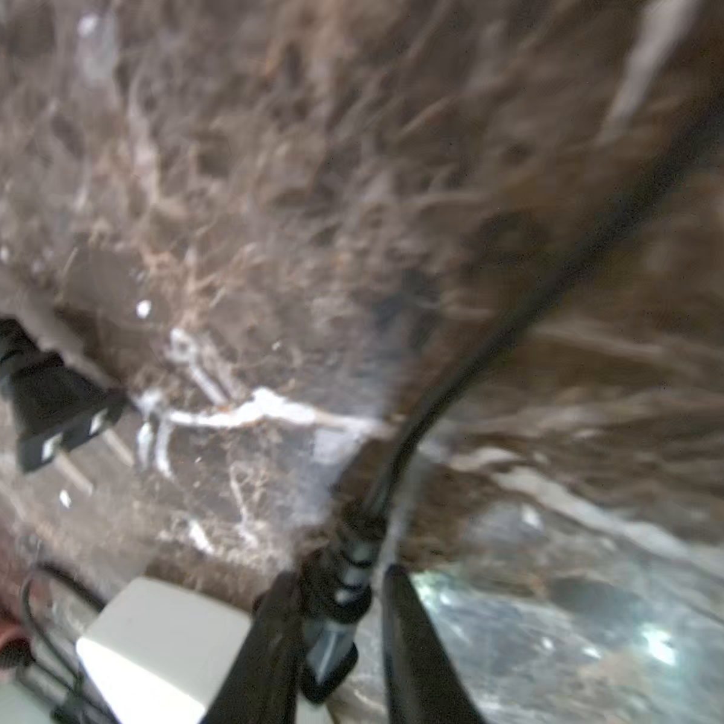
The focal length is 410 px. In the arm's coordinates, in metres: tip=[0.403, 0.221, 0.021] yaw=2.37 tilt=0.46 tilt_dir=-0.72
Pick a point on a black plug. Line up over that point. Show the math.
Black plug: at (63, 408)
Going straight down, the gripper lands at: (345, 588)
Error right in the picture: about -0.079 m
Error up in the picture: about 0.029 m
Picture right, in the arm's axes = (cos(yaw), sin(yaw)) = (cos(2.37), sin(2.37)) = (-0.717, 0.697)
Picture up, in the arm's axes = (-sin(yaw), cos(yaw)) = (-0.697, -0.717)
Move = error right * picture right + error up * picture up = -0.079 * (-0.717, 0.697) + 0.029 * (-0.697, -0.717) = (0.036, -0.076) m
Goal = tip + move = (0.403, 0.221) + (0.036, -0.076) = (0.439, 0.145) m
Distance to move = sqrt(0.036^2 + (-0.076)^2) = 0.084 m
Lined up to begin with (within 0.02 m)? 0.084 >= 0.02, so no
